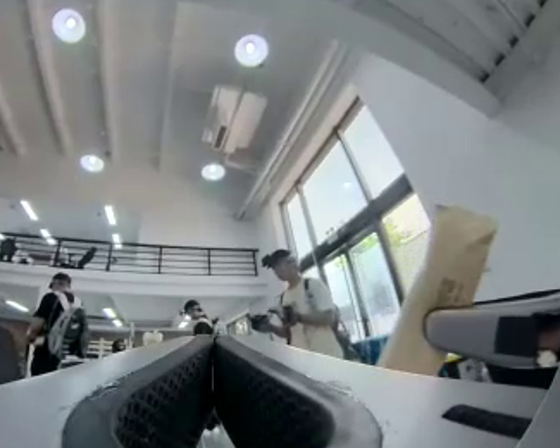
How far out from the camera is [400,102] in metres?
3.31

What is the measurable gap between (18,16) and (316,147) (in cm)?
647.4

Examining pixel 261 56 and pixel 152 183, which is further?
pixel 152 183

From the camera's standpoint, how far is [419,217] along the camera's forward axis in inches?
139.82

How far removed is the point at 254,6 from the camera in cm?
112.9

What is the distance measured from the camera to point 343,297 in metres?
4.71

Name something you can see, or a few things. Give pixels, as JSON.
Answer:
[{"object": "toothbrush", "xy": [440, 285]}]

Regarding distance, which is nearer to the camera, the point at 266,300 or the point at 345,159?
the point at 345,159

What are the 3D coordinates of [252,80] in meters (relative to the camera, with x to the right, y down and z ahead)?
(-0.446, -2.934, 4.894)

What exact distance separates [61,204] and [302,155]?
578.8cm

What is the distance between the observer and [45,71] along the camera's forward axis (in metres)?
3.33

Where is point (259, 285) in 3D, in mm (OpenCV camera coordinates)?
(-479, 1527, 6458)

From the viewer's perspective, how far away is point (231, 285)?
6094 mm

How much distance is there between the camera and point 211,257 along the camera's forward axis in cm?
634.2

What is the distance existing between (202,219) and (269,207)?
1.79m

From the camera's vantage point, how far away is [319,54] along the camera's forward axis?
15.089 feet

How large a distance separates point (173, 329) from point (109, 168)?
4737mm
